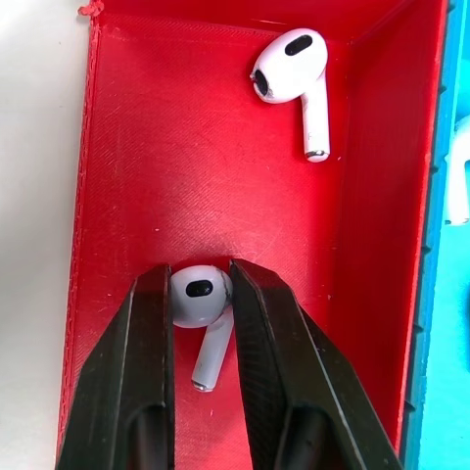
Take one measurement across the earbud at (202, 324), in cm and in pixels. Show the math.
True size ≈ 3.4 cm
Endpoints: (200, 265), (206, 390)
Size in pixels = √((206 - 200)² + (390 - 265)²) = 125 px
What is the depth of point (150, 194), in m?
0.11
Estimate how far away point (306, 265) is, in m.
0.11
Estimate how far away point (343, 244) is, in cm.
10.9
